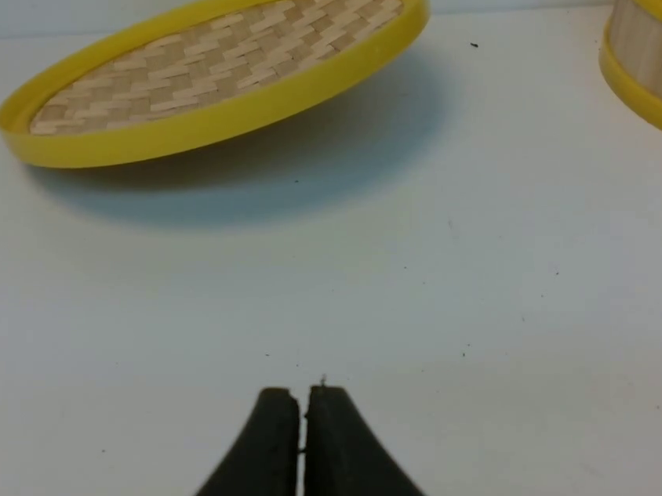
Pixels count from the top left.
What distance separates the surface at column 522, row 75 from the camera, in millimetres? 468 millimetres
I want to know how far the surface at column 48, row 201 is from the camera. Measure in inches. 14.4 inches
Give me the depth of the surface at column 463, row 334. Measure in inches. 11.5 inches
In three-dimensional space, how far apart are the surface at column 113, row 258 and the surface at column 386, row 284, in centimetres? 12.9 centimetres
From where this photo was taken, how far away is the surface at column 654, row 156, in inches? 15.5 inches
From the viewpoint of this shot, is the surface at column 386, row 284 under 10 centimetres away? Nope
